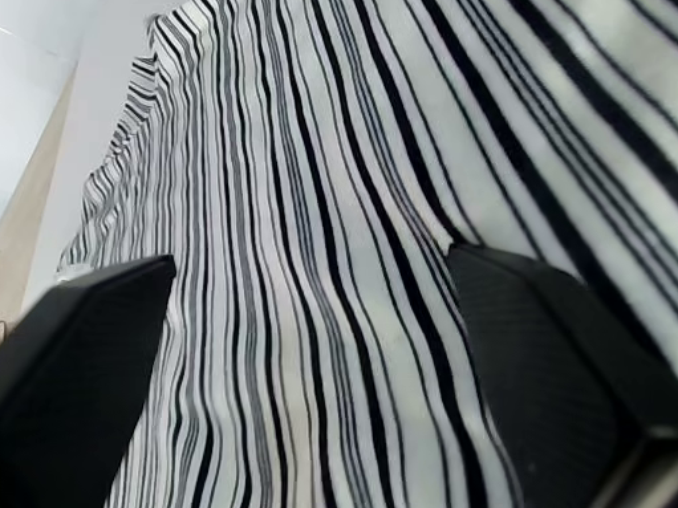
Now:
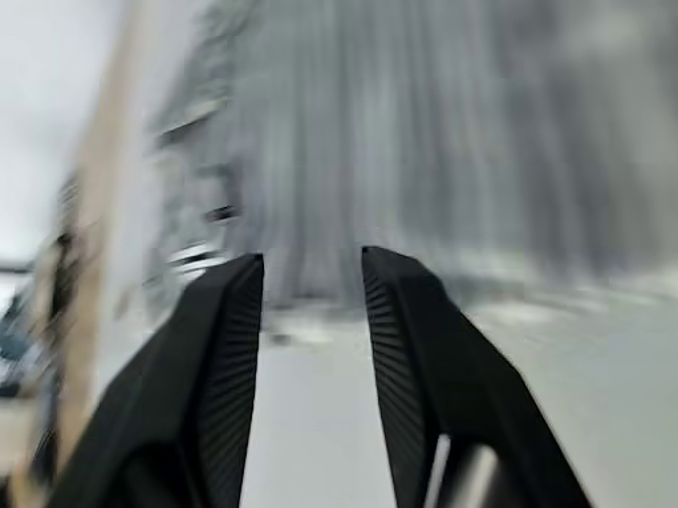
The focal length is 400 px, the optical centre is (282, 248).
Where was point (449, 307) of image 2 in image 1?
on the gripper
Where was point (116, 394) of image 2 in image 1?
on the gripper
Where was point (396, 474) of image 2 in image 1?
on the gripper
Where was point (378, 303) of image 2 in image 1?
on the gripper
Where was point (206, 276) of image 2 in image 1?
on the gripper
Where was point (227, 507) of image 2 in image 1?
on the gripper
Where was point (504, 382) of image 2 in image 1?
on the gripper
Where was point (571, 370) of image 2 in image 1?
out of view
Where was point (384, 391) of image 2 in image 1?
on the gripper
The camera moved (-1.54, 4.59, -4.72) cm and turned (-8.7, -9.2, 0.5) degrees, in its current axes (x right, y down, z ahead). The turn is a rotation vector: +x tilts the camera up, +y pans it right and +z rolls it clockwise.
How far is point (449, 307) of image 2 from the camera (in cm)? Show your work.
Match in image 1: it moves with the camera, so can't triangulate
Depth ≈ 6.8 cm
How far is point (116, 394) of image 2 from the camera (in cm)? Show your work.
Match in image 1: it moves with the camera, so can't triangulate
Depth ≈ 5.9 cm
